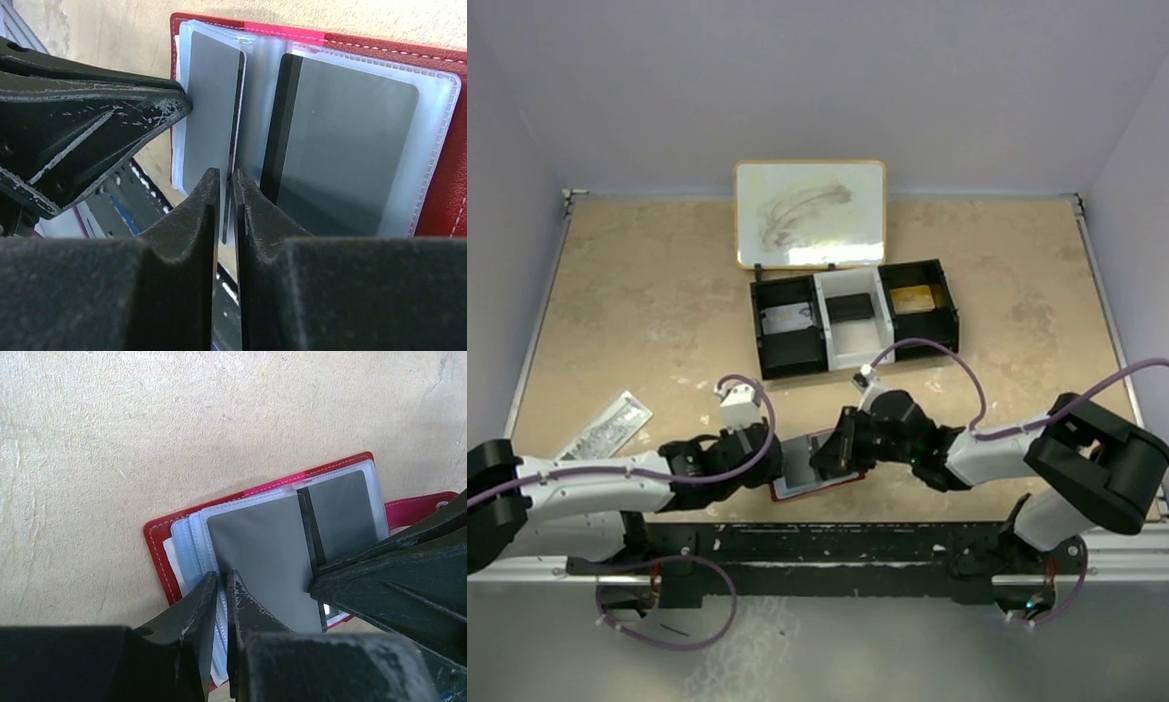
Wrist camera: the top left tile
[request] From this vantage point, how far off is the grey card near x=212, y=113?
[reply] 6.6 in
